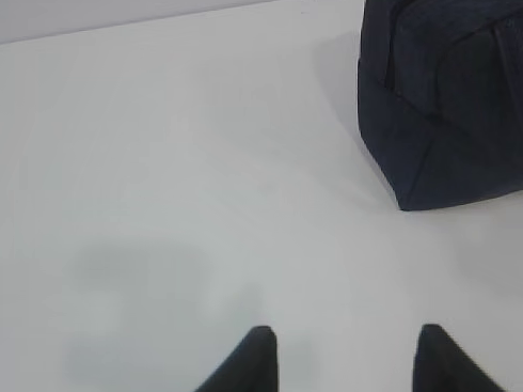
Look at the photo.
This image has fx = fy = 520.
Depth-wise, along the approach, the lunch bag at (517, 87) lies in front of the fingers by 22.7 cm.
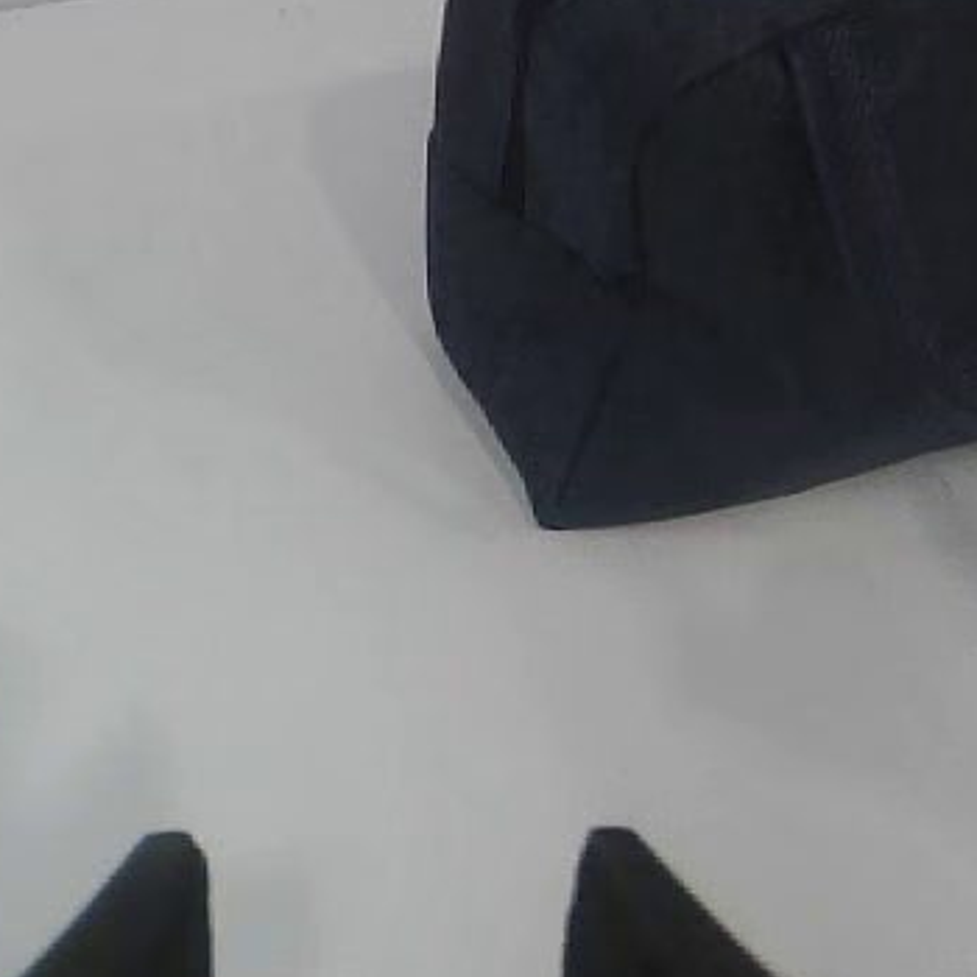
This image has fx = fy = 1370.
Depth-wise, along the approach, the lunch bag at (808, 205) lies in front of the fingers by 23.4 cm.
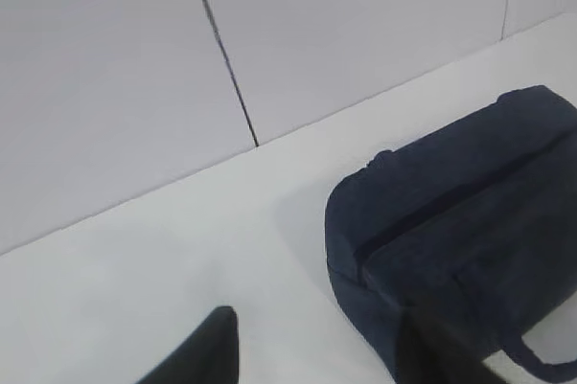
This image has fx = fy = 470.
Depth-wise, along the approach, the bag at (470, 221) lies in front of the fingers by 19.3 cm.
